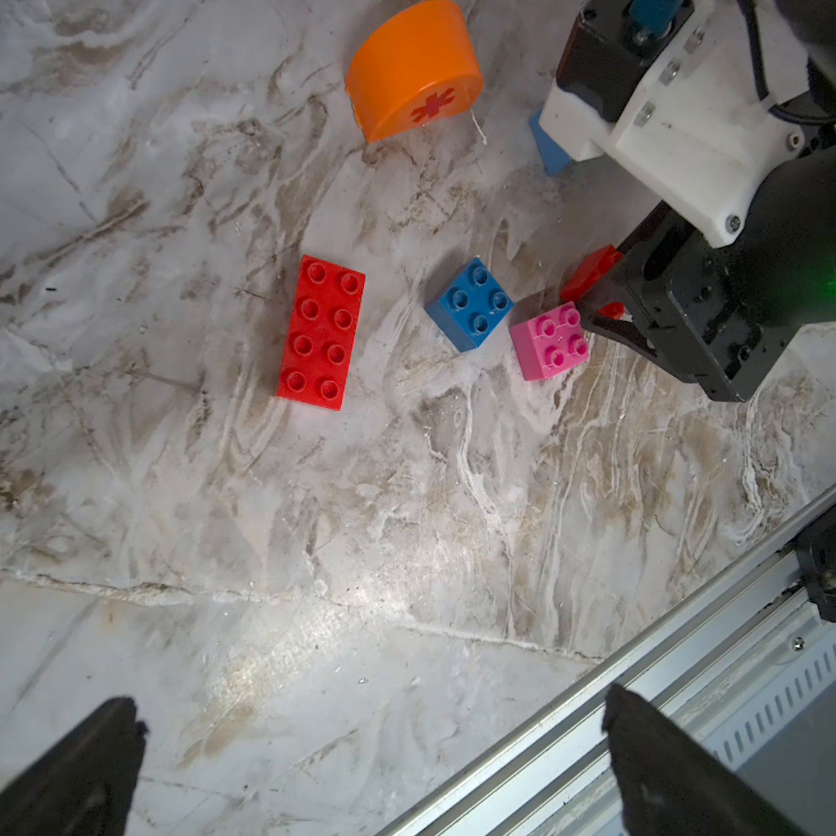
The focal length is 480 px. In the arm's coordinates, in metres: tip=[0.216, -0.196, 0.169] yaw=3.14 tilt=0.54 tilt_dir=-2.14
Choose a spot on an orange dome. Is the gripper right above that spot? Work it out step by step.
Orange dome: at (414, 69)
Going straight down, the gripper lands at: (278, 544)
Error right in the image ≈ 0.059 m
Error up in the image ≈ 0.209 m
Image right, in the arm's axes = (cos(yaw), sin(yaw)) = (cos(3.14), sin(3.14)) = (-1.000, 0.002)
Image up, in the arm's axes = (-sin(yaw), cos(yaw)) = (-0.002, -1.000)
Move = error right · image right + error up · image up = 0.059 · (-1.000, 0.002) + 0.209 · (-0.002, -1.000) = (-0.059, -0.209) m
Target = tip + move = (0.216, -0.196) + (-0.059, -0.209) = (0.157, -0.405) m
Length of the move = √((-0.059)² + (-0.209)²) = 0.217 m
Lined up (within 0.02 m)? 0.217 ≥ 0.02, so no
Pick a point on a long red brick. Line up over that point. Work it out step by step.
Long red brick: at (322, 330)
Going straight down, the gripper lands at: (278, 544)
Error right in the image ≈ 0.019 m
Error up in the image ≈ 0.098 m
Image right, in the arm's axes = (cos(yaw), sin(yaw)) = (cos(3.14), sin(3.14)) = (-1.000, 0.002)
Image up, in the arm's axes = (-sin(yaw), cos(yaw)) = (-0.002, -1.000)
Move = error right · image right + error up · image up = 0.019 · (-1.000, 0.002) + 0.098 · (-0.002, -1.000) = (-0.019, -0.098) m
Target = tip + move = (0.216, -0.196) + (-0.019, -0.098) = (0.197, -0.294) m
Length of the move = √((-0.019)² + (-0.098)²) = 0.100 m
Lined up before moving (within 0.02 m)? 0.100 ≥ 0.02, so no
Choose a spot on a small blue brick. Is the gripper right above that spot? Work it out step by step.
Small blue brick: at (470, 301)
Going straight down, the gripper lands at: (278, 544)
Error right in the image ≈ 0.097 m
Error up in the image ≈ 0.116 m
Image right, in the arm's axes = (cos(yaw), sin(yaw)) = (cos(3.14), sin(3.14)) = (-1.000, 0.002)
Image up, in the arm's axes = (-sin(yaw), cos(yaw)) = (-0.002, -1.000)
Move = error right · image right + error up · image up = 0.097 · (-1.000, 0.002) + 0.116 · (-0.002, -1.000) = (-0.097, -0.116) m
Target = tip + move = (0.216, -0.196) + (-0.097, -0.116) = (0.119, -0.312) m
Length of the move = √((-0.097)² + (-0.116)²) = 0.151 m
Lined up (within 0.02 m)? 0.151 ≥ 0.02, so no
